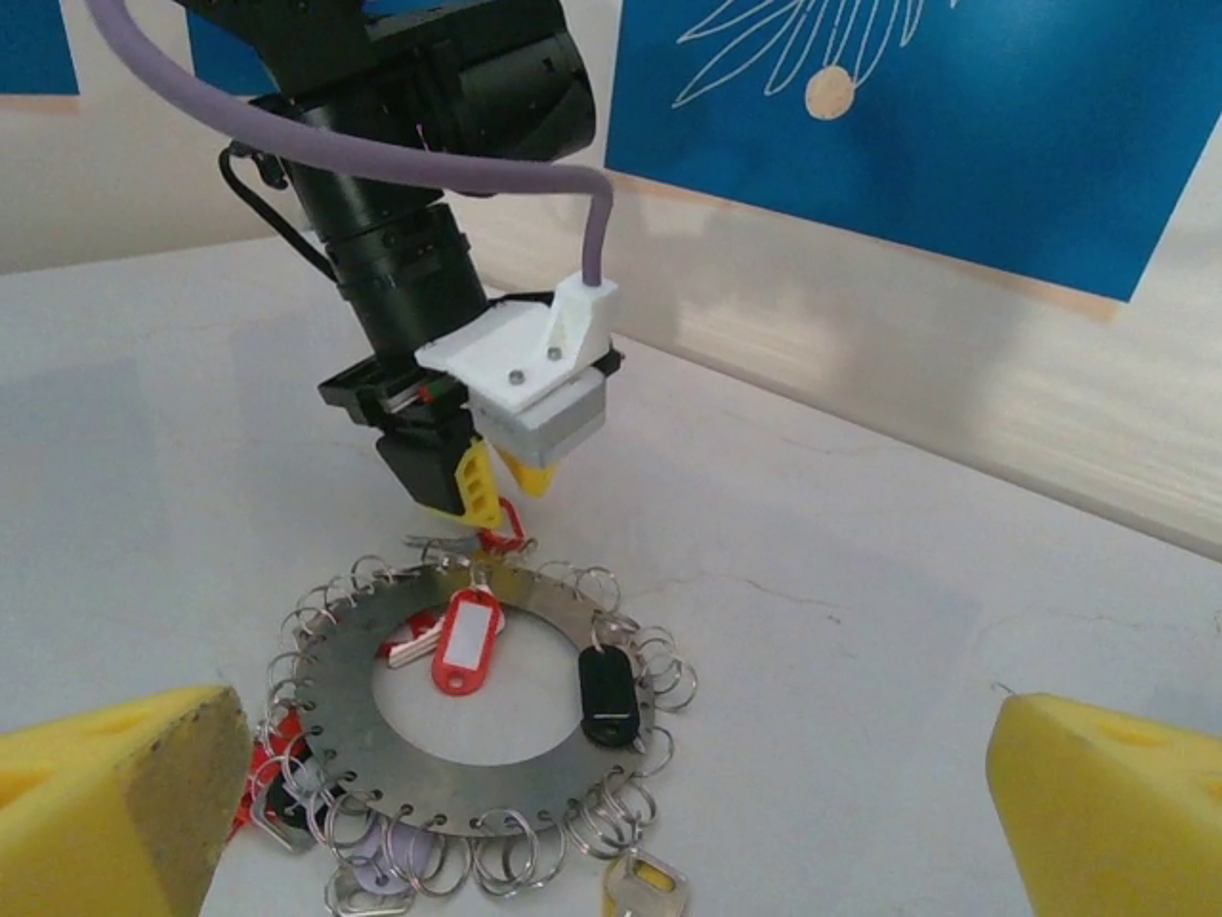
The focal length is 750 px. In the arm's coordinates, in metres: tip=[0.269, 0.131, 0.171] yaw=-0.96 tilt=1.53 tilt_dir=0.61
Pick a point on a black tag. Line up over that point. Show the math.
Black tag: at (608, 694)
Going straight down, the gripper lands: below the picture
Error right in the picture ~ 0.016 m
Error up in the picture ~ 0.146 m
Picture right, in the arm's axes = (cos(yaw), sin(yaw)) = (cos(-0.96), sin(-0.96)) = (0.574, -0.819)
Picture up, in the arm's axes = (-sin(yaw), cos(yaw)) = (0.819, 0.574)
Move = error right * picture right + error up * picture up = 0.016 * (0.574, -0.819) + 0.146 * (0.819, 0.574) = (0.129, 0.071) m
Goal = tip + move = (0.269, 0.131) + (0.129, 0.071) = (0.398, 0.202) m
Length of the move = sqrt(0.129**2 + 0.071**2) = 0.147 m
Lined up before the move (within 0.02 m)? 0.147 >= 0.02, so no
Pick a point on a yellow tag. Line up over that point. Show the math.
Yellow tag: at (655, 877)
Going straight down, the gripper lands: below the picture
Error right in the picture ~ 0.033 m
Error up in the picture ~ 0.079 m
Picture right, in the arm's axes = (cos(yaw), sin(yaw)) = (cos(-0.96), sin(-0.96)) = (0.574, -0.819)
Picture up, in the arm's axes = (-sin(yaw), cos(yaw)) = (0.819, 0.574)
Move = error right * picture right + error up * picture up = 0.033 * (0.574, -0.819) + 0.079 * (0.819, 0.574) = (0.084, 0.018) m
Goal = tip + move = (0.269, 0.131) + (0.084, 0.018) = (0.353, 0.149) m
Length of the move = sqrt(0.084**2 + 0.018**2) = 0.086 m
Lined up before the move (within 0.02 m)? 0.086 >= 0.02, so no
